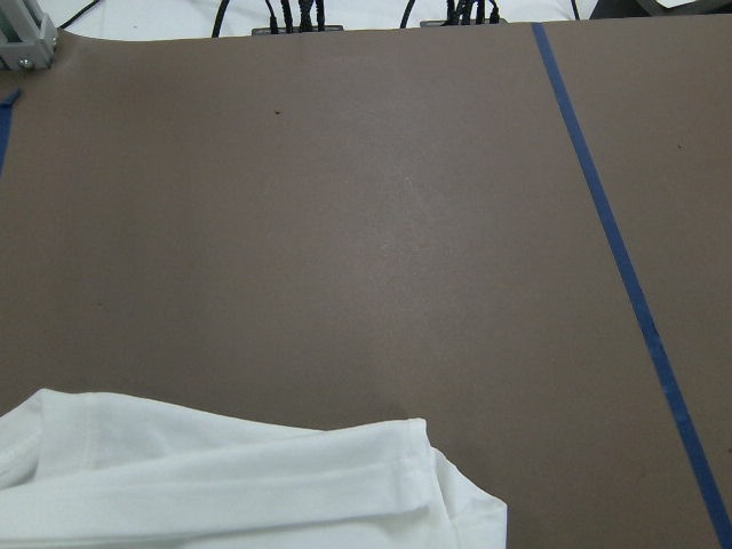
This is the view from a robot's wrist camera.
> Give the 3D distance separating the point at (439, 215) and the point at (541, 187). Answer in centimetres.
7.7 centimetres
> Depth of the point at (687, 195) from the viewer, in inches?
14.5 inches
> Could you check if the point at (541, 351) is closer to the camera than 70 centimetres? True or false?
true
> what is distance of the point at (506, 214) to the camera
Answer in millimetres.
353 millimetres
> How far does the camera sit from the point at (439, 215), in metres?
0.349 metres
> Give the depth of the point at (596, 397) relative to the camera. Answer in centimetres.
30.2 centimetres
